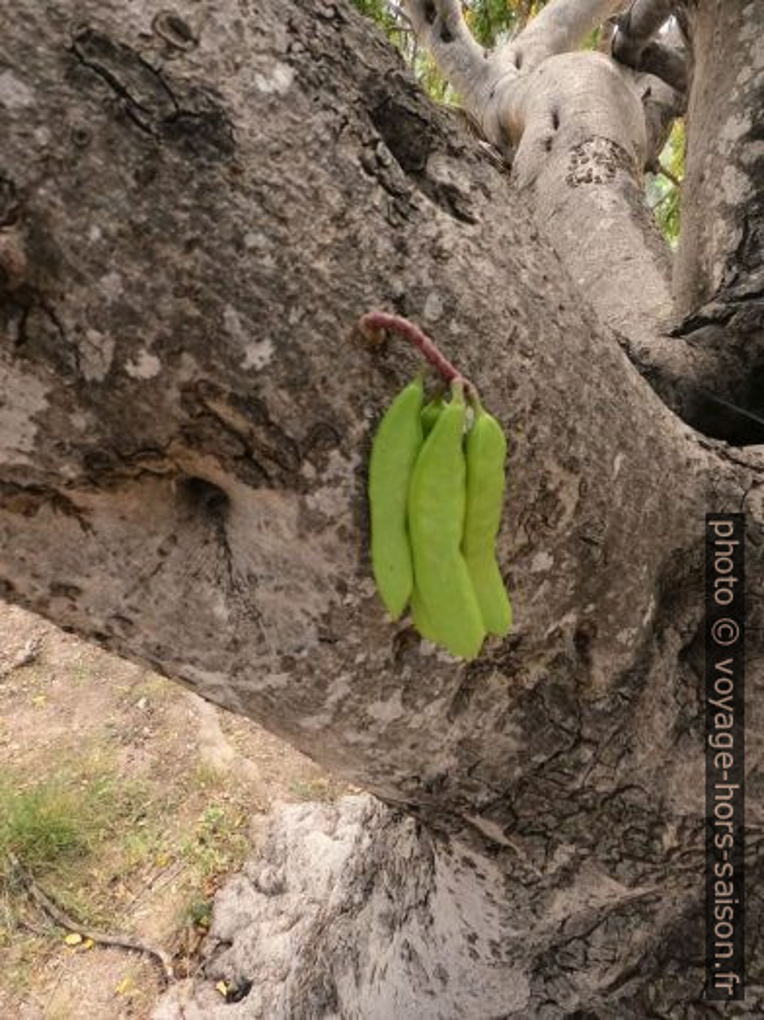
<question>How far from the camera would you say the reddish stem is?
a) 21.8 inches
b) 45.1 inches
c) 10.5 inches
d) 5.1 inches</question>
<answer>a) 21.8 inches</answer>
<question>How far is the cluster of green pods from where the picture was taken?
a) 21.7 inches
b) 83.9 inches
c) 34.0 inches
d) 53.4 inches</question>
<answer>a) 21.7 inches</answer>
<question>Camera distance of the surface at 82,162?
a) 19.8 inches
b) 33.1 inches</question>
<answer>a) 19.8 inches</answer>
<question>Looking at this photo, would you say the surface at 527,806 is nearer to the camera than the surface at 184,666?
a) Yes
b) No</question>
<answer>b) No</answer>
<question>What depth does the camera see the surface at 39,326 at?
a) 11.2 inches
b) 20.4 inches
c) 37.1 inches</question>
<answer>b) 20.4 inches</answer>
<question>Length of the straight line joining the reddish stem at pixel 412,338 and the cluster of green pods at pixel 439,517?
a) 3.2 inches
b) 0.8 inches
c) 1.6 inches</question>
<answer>a) 3.2 inches</answer>
